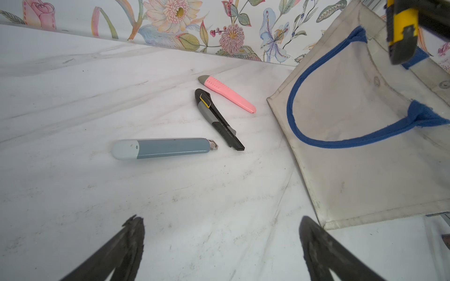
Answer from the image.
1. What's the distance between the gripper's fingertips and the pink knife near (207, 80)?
13 inches
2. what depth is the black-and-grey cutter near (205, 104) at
13 inches
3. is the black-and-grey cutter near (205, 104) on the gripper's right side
nope
